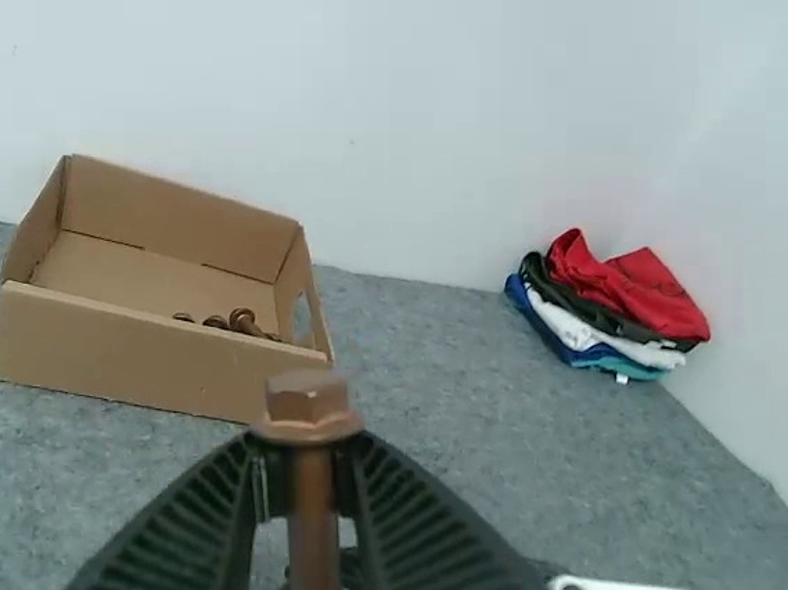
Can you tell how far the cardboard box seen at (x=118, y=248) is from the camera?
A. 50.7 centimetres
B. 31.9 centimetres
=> A. 50.7 centimetres
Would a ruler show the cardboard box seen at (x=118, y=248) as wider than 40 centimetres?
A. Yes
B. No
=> B. No
